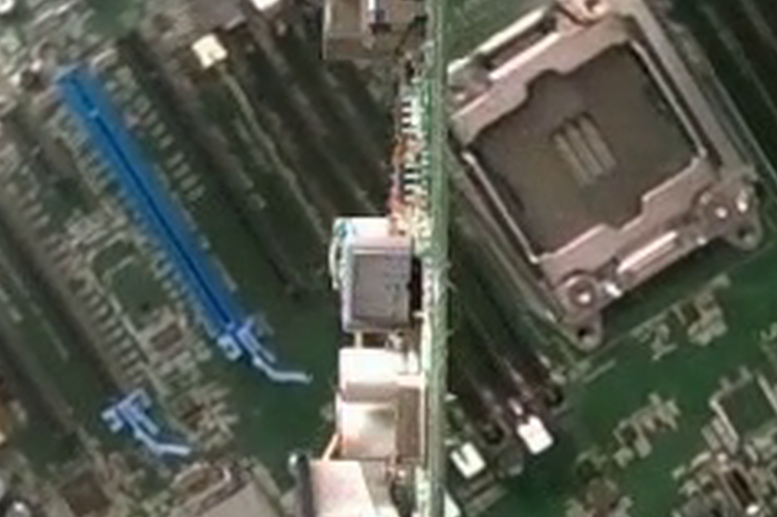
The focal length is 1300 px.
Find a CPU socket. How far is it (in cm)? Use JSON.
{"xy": [604, 163], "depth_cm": 38.2}
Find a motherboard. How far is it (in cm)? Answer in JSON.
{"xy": [37, 222], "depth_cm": 39.0}
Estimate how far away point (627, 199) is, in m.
0.382
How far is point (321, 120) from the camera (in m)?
0.382
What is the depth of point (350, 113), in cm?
38.2
